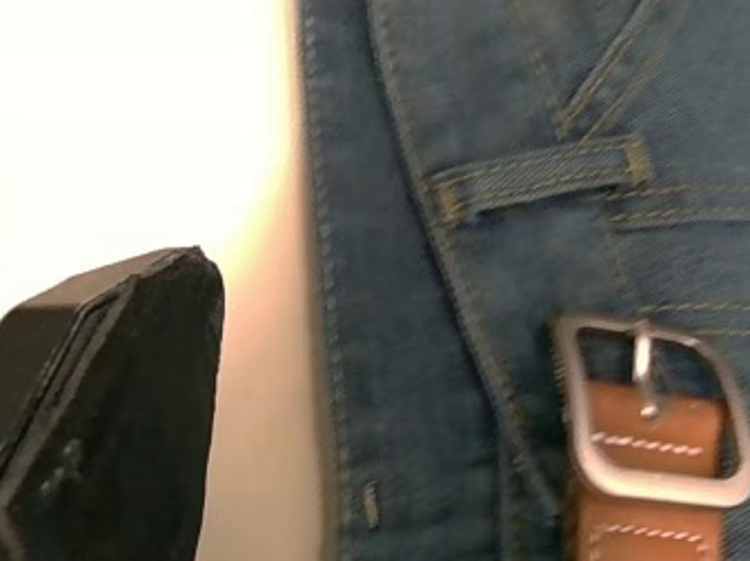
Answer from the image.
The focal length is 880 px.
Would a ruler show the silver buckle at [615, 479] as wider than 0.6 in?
yes

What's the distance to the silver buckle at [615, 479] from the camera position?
around 13.8 cm

